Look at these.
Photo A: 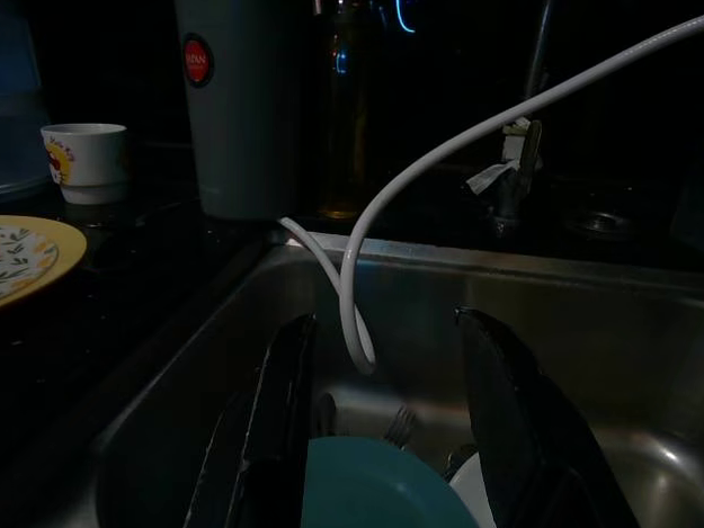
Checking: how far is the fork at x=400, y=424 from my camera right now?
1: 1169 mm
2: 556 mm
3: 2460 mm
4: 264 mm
2

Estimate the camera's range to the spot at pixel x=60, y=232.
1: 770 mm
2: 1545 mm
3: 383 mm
3

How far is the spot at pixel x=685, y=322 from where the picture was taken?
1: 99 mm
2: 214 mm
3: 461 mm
3

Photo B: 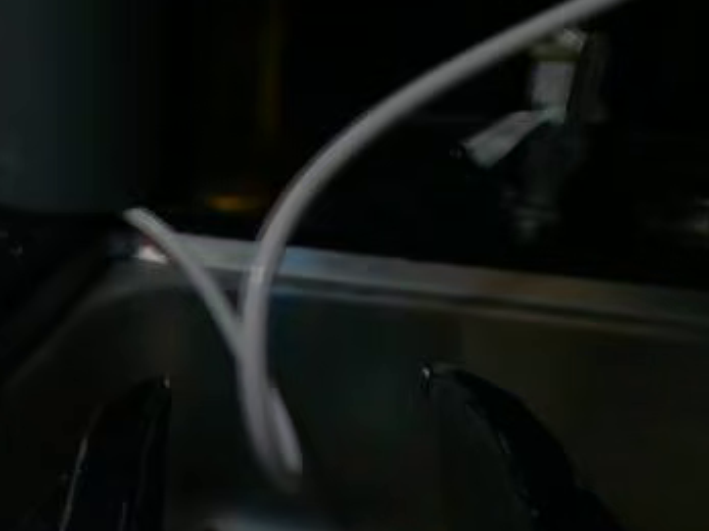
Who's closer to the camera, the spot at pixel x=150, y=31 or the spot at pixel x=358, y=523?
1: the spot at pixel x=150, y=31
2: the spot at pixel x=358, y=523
1

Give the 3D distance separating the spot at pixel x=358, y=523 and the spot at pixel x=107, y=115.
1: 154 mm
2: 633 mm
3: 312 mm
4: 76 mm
3

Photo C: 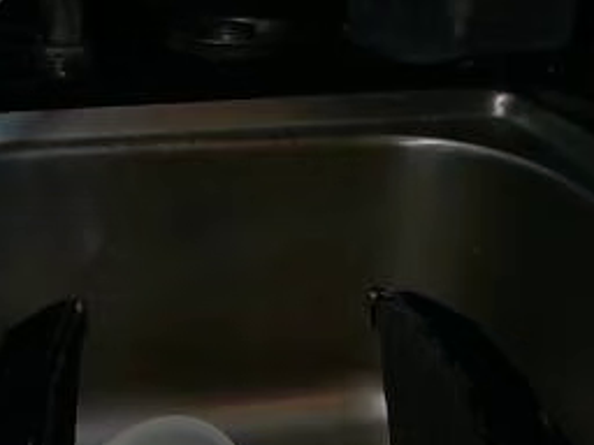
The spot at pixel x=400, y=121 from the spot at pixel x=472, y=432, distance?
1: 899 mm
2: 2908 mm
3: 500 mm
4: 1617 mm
3

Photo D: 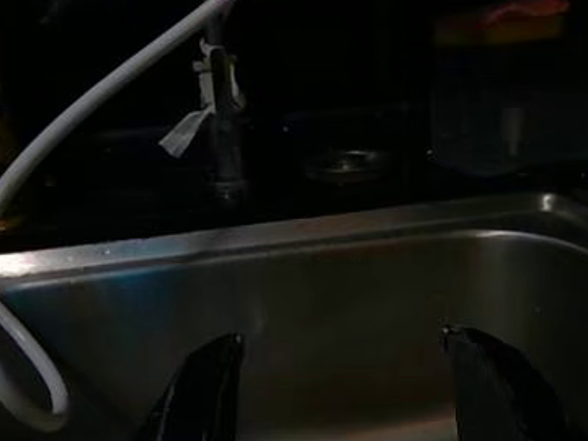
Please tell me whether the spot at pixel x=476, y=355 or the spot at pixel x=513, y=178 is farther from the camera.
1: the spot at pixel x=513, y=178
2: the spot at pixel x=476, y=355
1

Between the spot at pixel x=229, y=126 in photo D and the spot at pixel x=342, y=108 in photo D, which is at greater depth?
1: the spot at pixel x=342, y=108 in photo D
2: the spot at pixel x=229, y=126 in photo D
1

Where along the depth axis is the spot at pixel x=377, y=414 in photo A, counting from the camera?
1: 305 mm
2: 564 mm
2

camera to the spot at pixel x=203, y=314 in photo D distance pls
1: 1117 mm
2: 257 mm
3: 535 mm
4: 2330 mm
3

